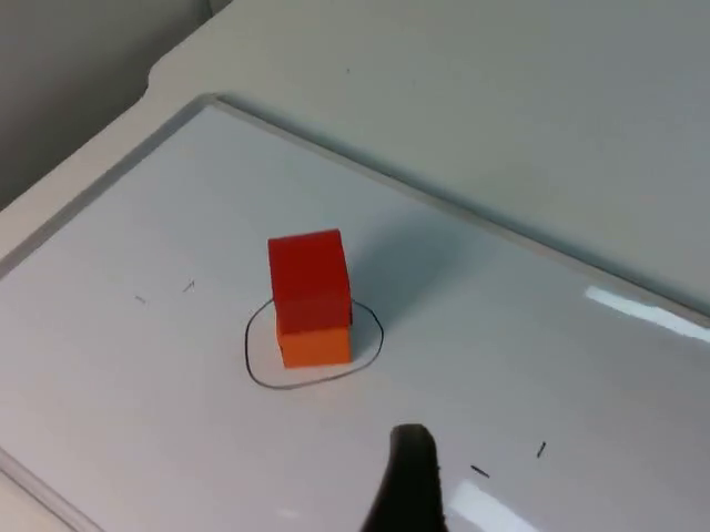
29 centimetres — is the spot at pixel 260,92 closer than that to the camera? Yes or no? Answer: no
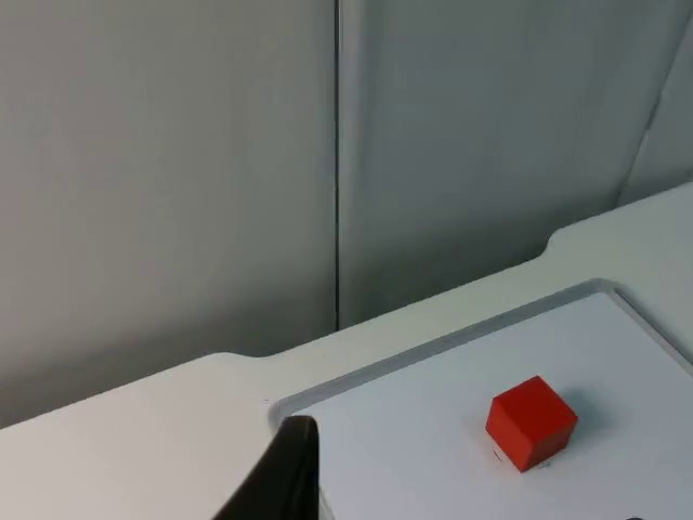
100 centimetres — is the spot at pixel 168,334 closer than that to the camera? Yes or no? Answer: yes
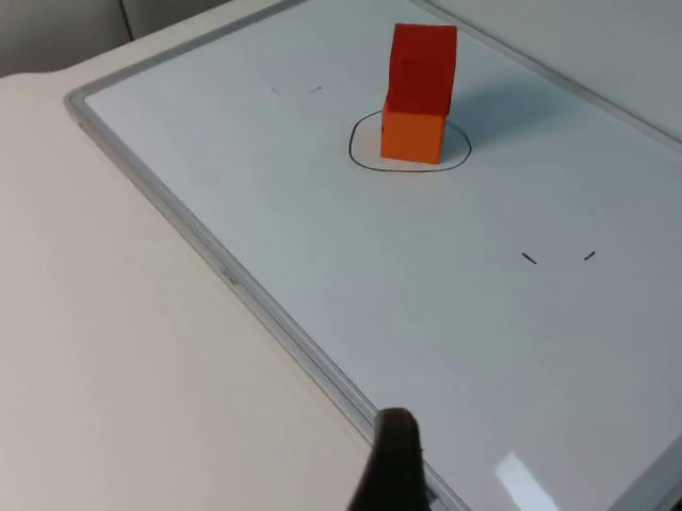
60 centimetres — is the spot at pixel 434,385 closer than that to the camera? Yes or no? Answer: yes
